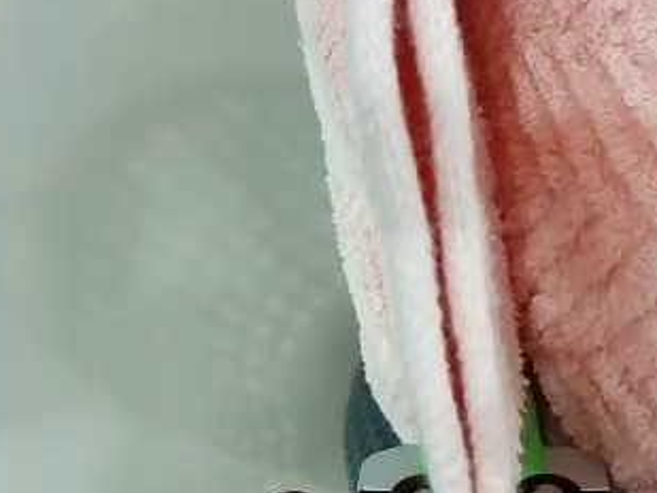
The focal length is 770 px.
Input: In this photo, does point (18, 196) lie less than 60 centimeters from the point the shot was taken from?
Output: Yes
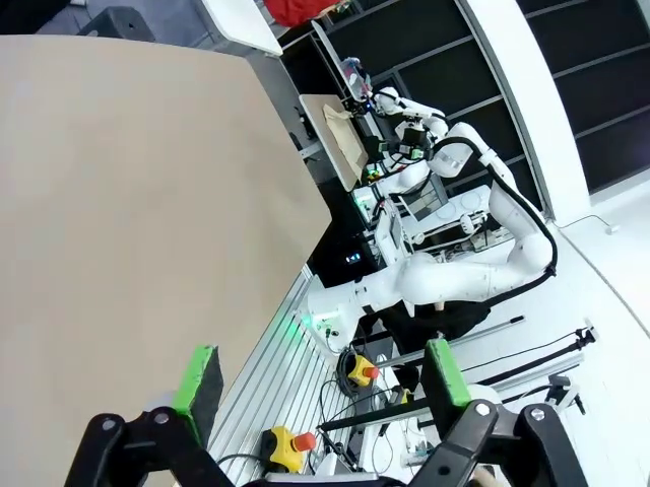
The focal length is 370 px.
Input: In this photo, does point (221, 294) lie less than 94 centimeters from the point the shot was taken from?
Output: Yes
